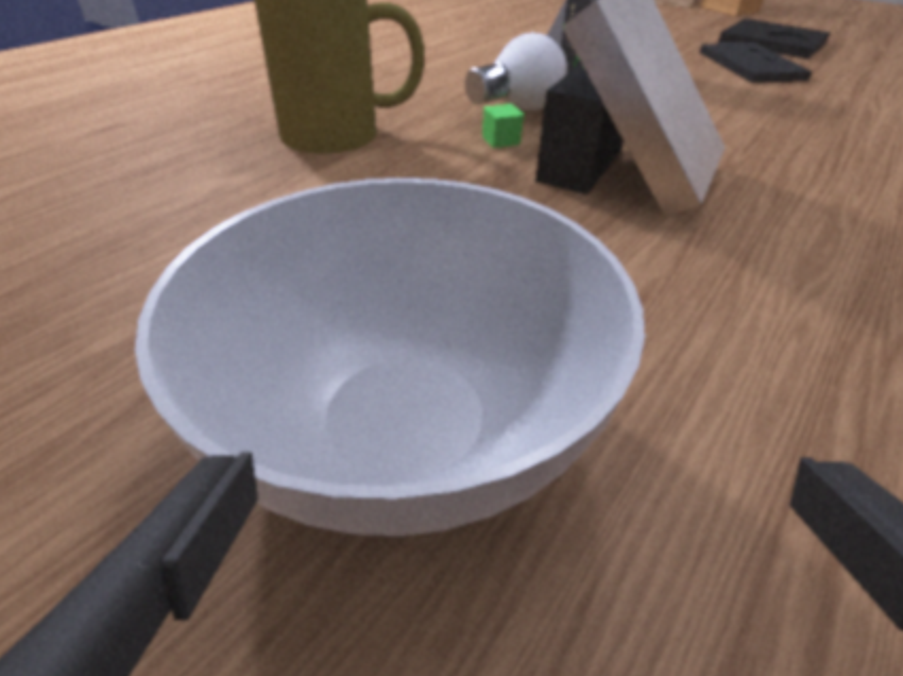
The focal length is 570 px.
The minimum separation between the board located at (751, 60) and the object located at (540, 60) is 0.204 meters.
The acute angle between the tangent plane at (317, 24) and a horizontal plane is 90 degrees.
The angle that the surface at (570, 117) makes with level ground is 90 degrees.
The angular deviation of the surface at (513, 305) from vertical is 36 degrees.
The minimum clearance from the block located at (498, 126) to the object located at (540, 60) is 0.013 meters.
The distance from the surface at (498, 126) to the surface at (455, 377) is 0.236 meters.
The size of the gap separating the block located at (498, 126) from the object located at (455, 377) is 0.186 meters.
